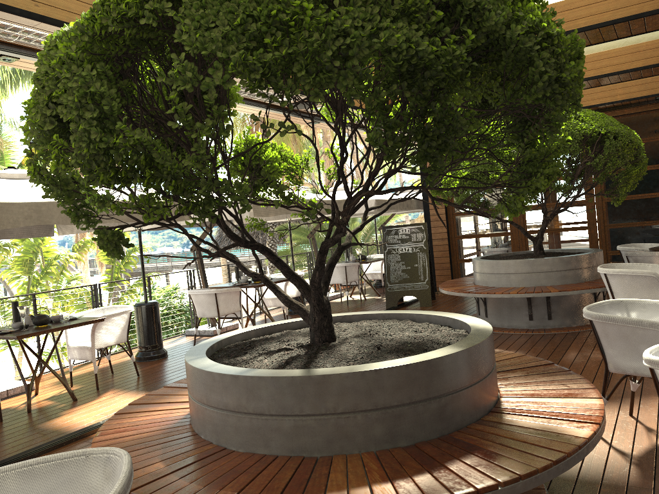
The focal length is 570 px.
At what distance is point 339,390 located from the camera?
228 cm

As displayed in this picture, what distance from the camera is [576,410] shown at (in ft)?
8.25

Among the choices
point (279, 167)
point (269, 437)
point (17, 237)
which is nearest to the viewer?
point (269, 437)

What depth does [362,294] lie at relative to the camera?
1113cm

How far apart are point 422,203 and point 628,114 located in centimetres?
399

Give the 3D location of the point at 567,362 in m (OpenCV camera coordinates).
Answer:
(2.19, 1.16, 5.26)

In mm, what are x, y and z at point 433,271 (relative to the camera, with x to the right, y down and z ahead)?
(2019, 693, 11085)

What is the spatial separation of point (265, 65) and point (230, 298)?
247 inches

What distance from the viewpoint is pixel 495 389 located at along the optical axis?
275 cm

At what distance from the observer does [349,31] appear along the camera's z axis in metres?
1.63

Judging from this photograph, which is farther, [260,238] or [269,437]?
[260,238]

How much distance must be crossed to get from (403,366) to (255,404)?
0.63 metres

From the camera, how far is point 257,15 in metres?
1.68

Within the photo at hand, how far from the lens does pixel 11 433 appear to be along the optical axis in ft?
15.4

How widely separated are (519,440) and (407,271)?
743cm

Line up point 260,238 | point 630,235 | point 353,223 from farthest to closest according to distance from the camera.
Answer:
point 260,238 → point 353,223 → point 630,235

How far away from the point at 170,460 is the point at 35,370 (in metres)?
3.83

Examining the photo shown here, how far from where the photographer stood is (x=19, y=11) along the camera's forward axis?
3.62 m

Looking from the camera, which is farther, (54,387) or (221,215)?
(54,387)

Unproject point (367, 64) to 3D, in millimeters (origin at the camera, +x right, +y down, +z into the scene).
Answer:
(244, -1098, 3639)

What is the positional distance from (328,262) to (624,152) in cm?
461

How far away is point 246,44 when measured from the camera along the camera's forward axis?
1.69 meters
